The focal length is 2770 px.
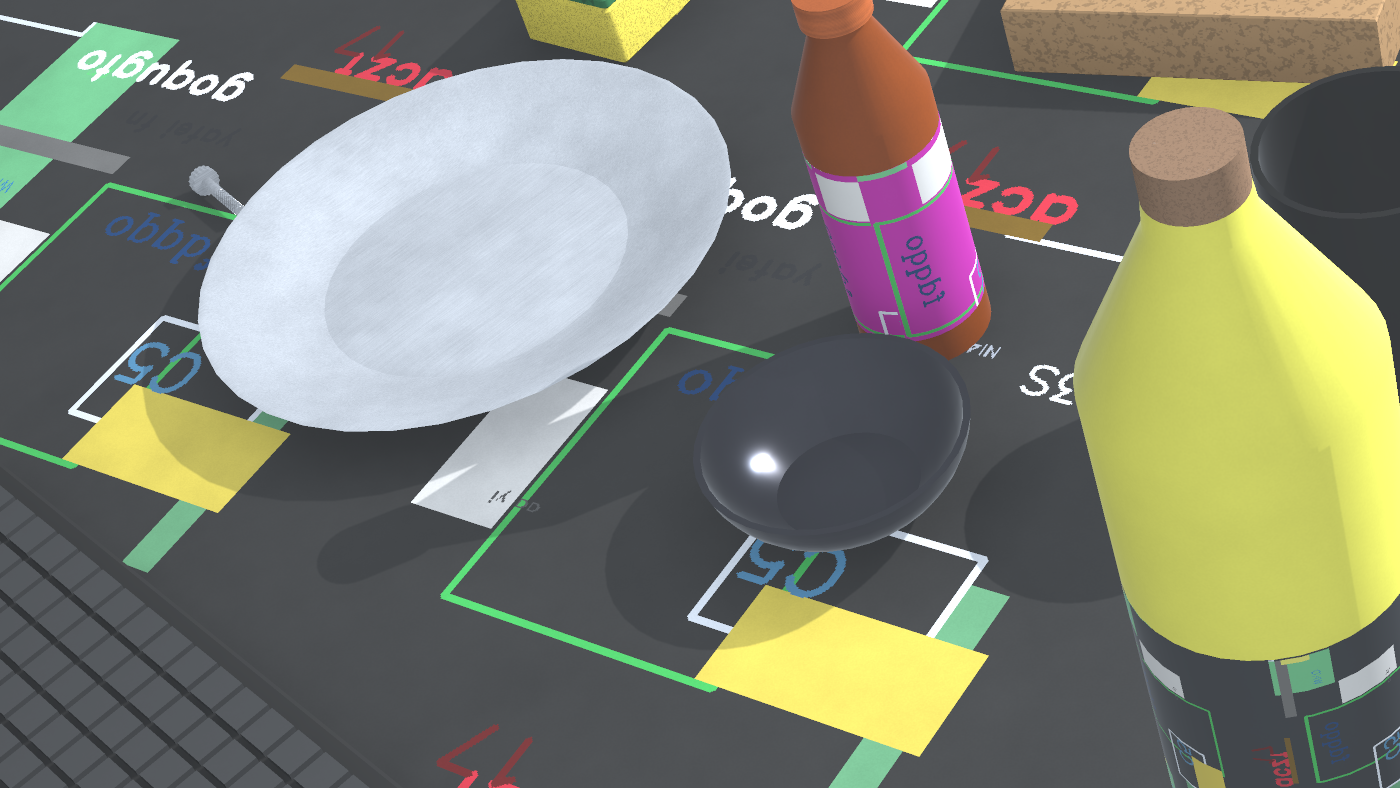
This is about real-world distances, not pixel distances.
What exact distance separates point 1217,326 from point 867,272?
15.81 inches

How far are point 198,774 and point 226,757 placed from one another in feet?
0.04

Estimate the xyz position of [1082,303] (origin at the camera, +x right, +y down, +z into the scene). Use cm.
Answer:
(16.0, -3.8, 115.9)

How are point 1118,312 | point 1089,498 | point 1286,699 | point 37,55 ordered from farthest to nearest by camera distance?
point 37,55 → point 1089,498 → point 1286,699 → point 1118,312

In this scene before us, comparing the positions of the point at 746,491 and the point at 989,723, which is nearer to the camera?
the point at 989,723

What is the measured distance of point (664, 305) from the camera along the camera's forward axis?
47.00 inches

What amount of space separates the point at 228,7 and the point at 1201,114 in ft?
2.94

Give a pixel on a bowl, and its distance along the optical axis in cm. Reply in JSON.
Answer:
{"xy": [834, 441], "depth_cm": 113.3}

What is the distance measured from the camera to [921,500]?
1057mm

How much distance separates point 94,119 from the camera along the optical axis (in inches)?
58.15

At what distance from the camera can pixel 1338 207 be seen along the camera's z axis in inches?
42.71

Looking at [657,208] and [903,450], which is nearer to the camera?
[903,450]

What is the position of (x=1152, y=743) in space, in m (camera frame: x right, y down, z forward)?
(0.160, 0.124, 0.981)

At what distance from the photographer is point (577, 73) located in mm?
1344

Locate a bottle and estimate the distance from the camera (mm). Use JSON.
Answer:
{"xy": [1247, 477], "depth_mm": 744}

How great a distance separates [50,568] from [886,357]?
37.1 centimetres

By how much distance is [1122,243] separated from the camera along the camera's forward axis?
1.18 m

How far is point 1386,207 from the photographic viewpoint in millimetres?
1087

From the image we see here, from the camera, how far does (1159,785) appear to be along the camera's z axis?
0.97 m
